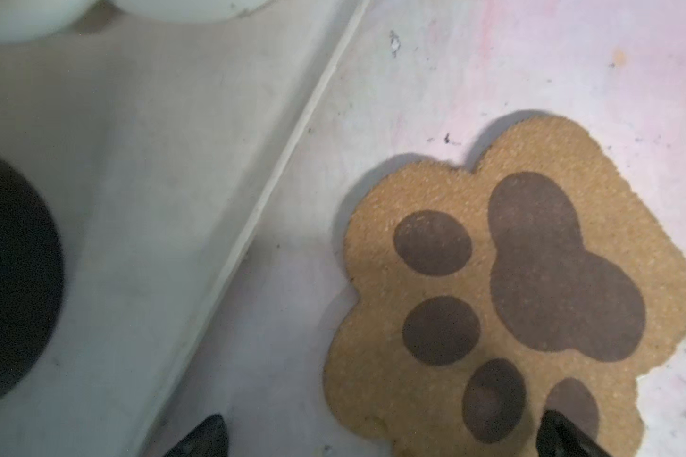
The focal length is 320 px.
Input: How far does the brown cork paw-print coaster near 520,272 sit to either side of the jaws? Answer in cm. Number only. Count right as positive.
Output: +4.6
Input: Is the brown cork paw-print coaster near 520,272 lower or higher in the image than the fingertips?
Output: higher
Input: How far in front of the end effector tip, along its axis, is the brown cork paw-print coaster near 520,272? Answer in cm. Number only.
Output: 2.7
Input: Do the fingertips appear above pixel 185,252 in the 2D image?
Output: no
